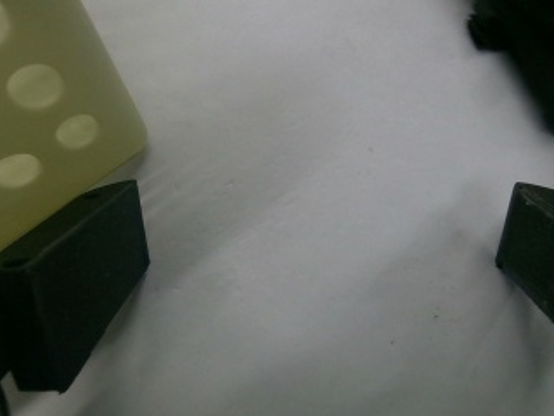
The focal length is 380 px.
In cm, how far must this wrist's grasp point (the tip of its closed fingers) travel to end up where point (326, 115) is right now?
3.1

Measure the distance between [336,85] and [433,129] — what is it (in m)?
0.033

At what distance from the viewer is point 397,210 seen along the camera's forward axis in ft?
0.333

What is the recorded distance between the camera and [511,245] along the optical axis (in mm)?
79

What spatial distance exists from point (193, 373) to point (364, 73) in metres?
0.101

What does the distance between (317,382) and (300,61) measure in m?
0.096

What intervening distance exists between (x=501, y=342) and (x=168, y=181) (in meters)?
0.095

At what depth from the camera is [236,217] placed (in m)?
0.103

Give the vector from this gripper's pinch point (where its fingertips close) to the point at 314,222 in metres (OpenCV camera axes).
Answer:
(-0.006, 0.002, -0.010)

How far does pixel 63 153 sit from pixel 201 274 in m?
0.043

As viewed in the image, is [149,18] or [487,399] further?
[149,18]

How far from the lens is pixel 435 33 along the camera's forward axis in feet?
0.421

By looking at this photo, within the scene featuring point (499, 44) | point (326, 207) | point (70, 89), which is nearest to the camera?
point (70, 89)

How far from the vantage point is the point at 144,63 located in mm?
126

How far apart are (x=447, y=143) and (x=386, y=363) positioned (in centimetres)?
6.6

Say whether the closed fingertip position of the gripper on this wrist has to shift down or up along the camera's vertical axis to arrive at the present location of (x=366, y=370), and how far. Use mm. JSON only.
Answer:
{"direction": "down", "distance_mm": 35}

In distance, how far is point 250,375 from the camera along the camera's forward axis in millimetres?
86

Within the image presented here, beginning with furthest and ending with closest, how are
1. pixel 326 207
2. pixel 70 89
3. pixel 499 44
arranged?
1. pixel 499 44
2. pixel 326 207
3. pixel 70 89

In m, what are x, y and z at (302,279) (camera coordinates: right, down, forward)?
(0.006, 0.018, 0.095)

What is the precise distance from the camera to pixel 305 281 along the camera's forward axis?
95mm

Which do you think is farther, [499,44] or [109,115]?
[499,44]

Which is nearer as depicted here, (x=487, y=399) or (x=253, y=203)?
(x=487, y=399)

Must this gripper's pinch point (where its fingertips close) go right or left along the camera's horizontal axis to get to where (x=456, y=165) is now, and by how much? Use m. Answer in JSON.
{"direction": "right", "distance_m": 0.036}

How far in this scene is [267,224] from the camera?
101 millimetres

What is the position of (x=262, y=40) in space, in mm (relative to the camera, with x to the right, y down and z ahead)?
(-5, -57, 128)

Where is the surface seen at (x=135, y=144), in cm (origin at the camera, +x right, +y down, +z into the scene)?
(-3.9, -1.7, 10.6)

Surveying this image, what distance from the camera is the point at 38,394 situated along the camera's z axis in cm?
8.3
